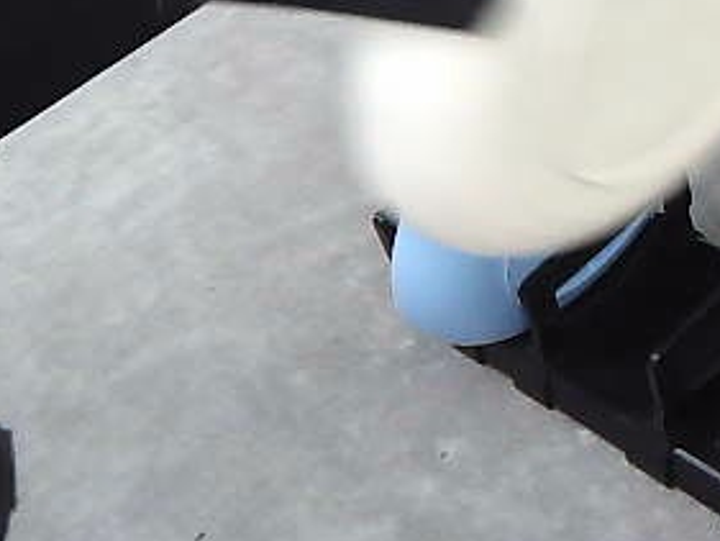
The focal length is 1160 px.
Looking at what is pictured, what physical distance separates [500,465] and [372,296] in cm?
15.5

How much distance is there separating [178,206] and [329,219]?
127mm

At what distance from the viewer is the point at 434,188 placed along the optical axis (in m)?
0.297

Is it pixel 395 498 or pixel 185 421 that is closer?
pixel 395 498

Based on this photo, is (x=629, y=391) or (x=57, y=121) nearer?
(x=629, y=391)

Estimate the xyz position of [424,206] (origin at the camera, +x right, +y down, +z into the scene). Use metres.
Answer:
(0.017, -0.017, 0.305)

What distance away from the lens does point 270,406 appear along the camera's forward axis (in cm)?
61.9

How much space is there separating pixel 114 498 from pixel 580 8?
0.426m

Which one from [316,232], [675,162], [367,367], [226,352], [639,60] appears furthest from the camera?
[316,232]

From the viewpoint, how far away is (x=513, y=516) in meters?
0.511

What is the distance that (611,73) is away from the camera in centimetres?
28.6

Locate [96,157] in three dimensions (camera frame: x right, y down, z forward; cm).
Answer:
(-19.8, -8.5, 88.4)

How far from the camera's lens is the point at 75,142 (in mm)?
913

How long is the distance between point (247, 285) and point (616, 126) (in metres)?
0.426

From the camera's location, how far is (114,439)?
644 mm

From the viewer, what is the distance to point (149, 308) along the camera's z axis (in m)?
0.722

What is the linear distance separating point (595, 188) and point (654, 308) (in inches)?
9.82

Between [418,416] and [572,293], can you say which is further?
[418,416]

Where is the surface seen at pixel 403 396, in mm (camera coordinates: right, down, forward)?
(22, 63, 590)

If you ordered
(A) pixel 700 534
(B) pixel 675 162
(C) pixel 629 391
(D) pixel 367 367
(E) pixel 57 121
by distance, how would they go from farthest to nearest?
(E) pixel 57 121
(D) pixel 367 367
(C) pixel 629 391
(A) pixel 700 534
(B) pixel 675 162

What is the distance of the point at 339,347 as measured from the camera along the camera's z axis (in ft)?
2.081

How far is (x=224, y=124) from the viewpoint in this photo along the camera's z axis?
33.74 inches
